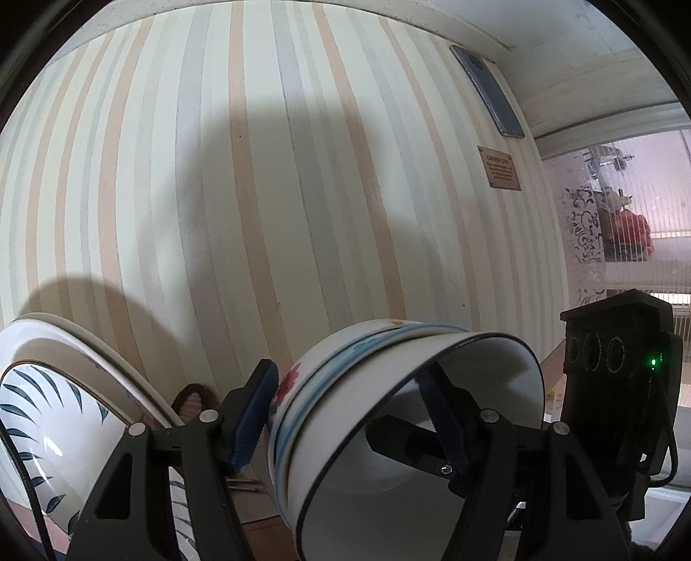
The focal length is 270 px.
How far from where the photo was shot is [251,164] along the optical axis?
0.137 m

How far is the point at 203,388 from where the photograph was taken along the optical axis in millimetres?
129

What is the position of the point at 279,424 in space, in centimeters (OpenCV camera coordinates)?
(-2.3, 4.4, 7.9)

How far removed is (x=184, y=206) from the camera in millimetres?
123

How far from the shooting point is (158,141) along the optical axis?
11.2 centimetres

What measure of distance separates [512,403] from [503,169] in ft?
0.827

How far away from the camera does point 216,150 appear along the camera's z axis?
0.420 ft

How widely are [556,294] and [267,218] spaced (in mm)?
365

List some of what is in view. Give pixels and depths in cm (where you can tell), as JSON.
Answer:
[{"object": "striped worktop", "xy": [258, 194], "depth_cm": 14.0}, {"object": "plates", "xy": [64, 414]}]

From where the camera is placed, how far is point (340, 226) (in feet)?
0.523

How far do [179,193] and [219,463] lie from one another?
0.136m

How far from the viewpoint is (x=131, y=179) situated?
108 mm

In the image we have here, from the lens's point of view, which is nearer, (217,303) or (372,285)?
(217,303)

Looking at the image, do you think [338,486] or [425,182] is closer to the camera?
[338,486]

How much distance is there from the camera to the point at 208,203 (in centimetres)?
12.9

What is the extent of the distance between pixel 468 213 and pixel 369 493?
0.712 ft

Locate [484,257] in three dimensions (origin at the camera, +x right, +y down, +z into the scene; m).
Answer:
(0.121, -0.031, 0.212)

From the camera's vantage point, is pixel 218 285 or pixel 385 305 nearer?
pixel 218 285
